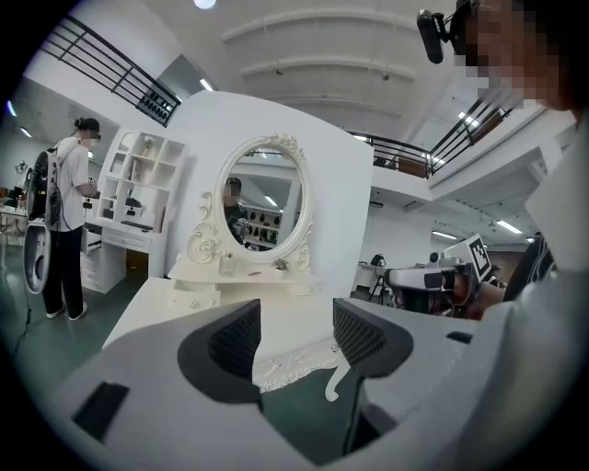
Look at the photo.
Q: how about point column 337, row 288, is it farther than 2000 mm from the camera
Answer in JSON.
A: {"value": false}
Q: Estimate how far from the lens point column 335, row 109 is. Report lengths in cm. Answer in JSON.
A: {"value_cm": 391.6}
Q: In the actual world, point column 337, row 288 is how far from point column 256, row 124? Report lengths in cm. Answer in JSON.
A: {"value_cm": 190.5}
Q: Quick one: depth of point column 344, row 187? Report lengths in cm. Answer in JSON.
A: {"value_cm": 106.9}
